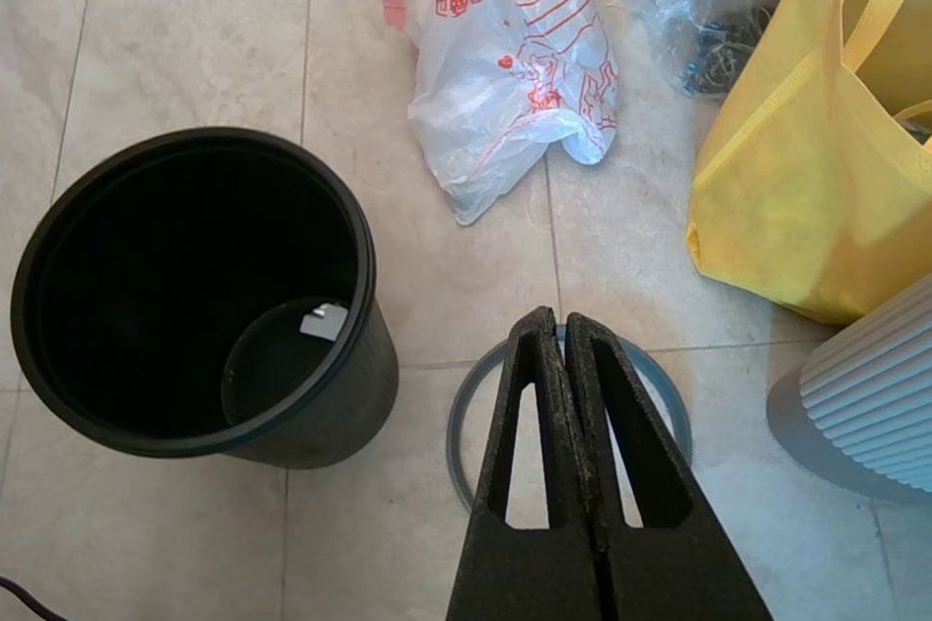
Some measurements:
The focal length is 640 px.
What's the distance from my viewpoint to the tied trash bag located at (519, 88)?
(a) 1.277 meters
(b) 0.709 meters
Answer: b
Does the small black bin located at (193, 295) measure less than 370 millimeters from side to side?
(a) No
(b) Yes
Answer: b
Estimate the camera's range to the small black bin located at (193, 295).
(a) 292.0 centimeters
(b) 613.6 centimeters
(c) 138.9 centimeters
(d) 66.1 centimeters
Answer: d
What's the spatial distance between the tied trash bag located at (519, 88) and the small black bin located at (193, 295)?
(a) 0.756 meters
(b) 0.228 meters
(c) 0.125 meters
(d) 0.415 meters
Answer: d
